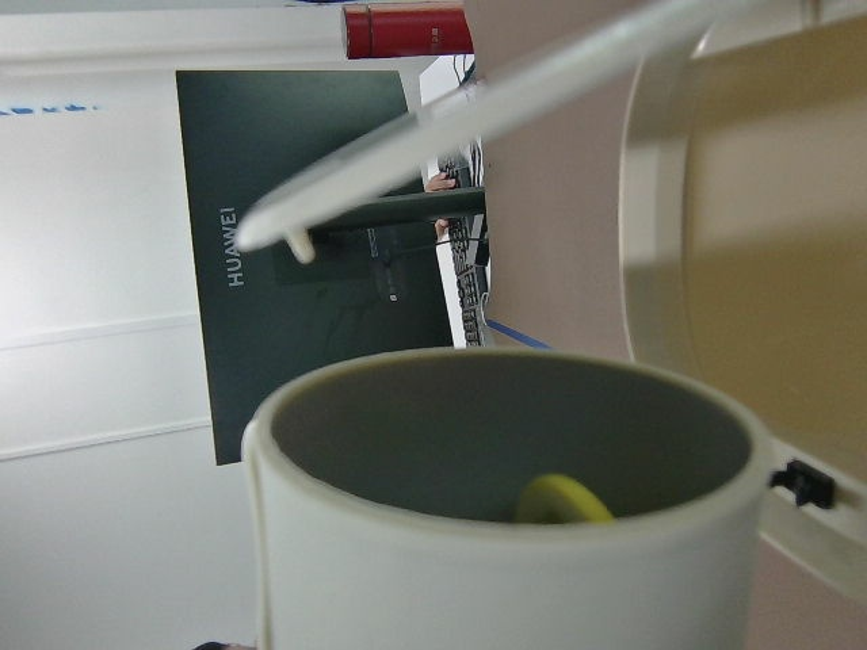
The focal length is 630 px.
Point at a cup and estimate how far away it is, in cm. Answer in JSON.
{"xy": [393, 461], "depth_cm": 14.1}
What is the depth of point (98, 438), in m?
2.404
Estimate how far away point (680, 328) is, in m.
0.181
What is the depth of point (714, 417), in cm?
12.8
